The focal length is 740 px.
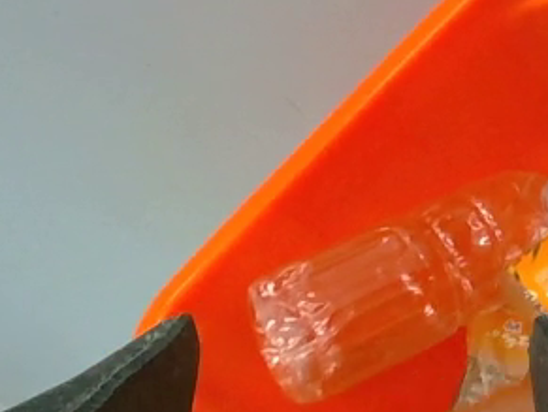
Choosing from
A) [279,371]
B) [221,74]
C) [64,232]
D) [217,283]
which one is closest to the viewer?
[279,371]

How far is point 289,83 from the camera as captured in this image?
1.684 ft

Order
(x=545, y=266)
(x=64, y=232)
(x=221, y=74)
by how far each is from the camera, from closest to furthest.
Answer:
(x=545, y=266)
(x=221, y=74)
(x=64, y=232)

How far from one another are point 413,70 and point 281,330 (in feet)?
0.463

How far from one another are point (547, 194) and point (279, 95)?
216mm

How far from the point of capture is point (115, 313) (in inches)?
31.37

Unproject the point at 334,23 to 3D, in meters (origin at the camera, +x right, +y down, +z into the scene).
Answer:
(0.038, -0.114, 0.466)

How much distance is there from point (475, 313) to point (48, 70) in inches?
13.46

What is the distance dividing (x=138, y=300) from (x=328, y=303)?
1.512 ft

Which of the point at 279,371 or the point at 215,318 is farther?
the point at 215,318

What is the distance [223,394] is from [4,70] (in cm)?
29.9

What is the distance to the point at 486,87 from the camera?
1.213 feet

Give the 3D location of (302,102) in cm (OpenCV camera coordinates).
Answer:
(2.1, -7.2, 52.4)

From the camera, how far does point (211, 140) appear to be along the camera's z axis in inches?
22.40

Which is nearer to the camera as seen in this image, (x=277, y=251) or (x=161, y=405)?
(x=161, y=405)

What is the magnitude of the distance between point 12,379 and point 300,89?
635mm

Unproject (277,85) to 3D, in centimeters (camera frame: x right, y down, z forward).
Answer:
(0.4, -8.2, 51.7)

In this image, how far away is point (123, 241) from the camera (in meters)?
0.692

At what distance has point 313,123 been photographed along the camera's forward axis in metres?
0.539

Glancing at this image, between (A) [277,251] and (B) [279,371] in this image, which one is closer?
(B) [279,371]

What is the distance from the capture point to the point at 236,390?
37.5 centimetres

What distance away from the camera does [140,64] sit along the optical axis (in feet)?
1.709

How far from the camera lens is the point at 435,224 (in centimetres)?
36.1
